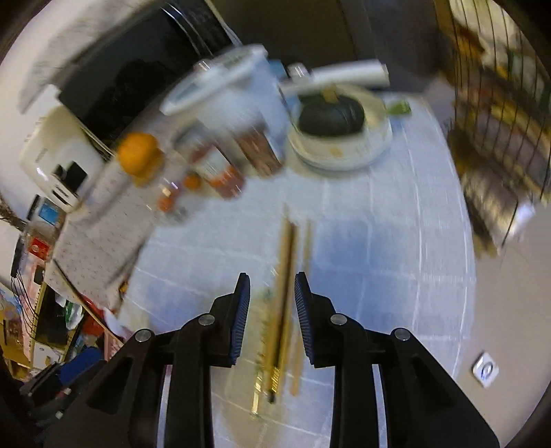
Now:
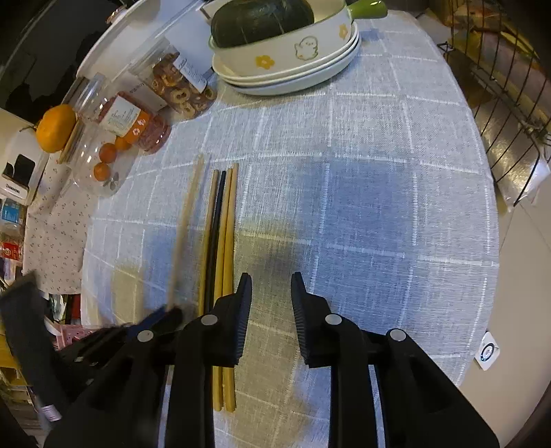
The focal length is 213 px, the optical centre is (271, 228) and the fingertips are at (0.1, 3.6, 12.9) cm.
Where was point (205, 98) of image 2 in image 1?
[278, 163]
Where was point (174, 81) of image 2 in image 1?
[262, 147]
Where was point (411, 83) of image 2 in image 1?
[422, 168]
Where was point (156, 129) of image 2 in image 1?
[235, 179]
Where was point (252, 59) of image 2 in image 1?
[328, 148]
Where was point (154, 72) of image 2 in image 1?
[247, 136]
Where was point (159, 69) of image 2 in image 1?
[252, 135]
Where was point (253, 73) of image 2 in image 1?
[325, 157]
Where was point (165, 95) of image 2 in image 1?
[250, 155]
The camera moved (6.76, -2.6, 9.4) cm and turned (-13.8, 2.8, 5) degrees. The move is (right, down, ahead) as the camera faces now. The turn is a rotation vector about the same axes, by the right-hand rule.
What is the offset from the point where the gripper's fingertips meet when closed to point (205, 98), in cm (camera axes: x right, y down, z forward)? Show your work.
Same point in image 1: (278, 163)
Lens distortion: too large to triangulate
Estimated depth ≈ 22.4 cm
Right of the camera ≈ -8.4 cm
Down from the camera ≈ -16.5 cm
Offset = (right, down, depth) - fingertips = (-8.4, -16.5, 22.4) - (0.1, 3.6, 12.9) = (-8.5, -20.1, 9.5) cm
If I closed now, would that point be between the fingertips? no
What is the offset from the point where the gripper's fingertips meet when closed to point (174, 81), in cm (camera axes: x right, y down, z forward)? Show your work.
Same point in image 1: (262, 147)
Lens distortion: too large to triangulate
Estimated depth ≈ 18.3 cm
Right of the camera ≈ -11.2 cm
Down from the camera ≈ -16.9 cm
Offset = (right, down, depth) - fingertips = (-11.2, -16.9, 18.3) - (0.1, 3.6, 12.9) = (-11.3, -20.5, 5.4) cm
If I closed now, would that point be between the fingertips? no
